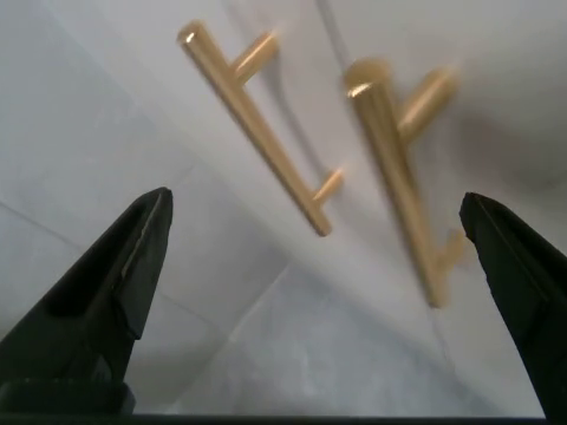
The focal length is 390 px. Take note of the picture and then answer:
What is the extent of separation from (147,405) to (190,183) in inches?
20.35

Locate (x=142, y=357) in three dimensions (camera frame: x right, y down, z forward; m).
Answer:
(-0.271, 0.278, 0.746)

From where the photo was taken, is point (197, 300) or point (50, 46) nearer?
point (50, 46)

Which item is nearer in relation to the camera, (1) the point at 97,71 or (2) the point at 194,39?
(2) the point at 194,39

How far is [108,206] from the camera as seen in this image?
56.6cm

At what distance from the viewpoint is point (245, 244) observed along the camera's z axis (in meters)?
0.780

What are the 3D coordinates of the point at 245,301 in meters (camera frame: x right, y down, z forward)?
(-0.085, 0.197, 0.860)

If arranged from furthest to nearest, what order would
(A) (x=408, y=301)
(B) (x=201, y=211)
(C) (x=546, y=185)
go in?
(B) (x=201, y=211), (A) (x=408, y=301), (C) (x=546, y=185)

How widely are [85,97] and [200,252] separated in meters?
0.331

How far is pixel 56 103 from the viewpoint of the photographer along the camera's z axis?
46.5 centimetres

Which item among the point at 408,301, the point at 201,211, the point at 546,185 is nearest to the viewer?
the point at 546,185

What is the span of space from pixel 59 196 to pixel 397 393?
0.627 m

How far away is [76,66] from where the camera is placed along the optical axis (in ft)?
1.504

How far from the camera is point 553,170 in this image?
0.397ft

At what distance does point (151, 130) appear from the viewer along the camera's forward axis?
55.5cm

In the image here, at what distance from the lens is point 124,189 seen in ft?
1.872

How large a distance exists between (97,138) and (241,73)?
1.369 ft

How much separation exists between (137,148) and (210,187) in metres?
0.144

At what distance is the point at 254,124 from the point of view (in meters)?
0.176

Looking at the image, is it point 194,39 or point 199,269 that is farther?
point 199,269

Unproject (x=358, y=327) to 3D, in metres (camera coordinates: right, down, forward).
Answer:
(0.151, 0.231, 0.776)

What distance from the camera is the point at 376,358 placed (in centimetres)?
72.9

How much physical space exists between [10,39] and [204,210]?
1.171 ft
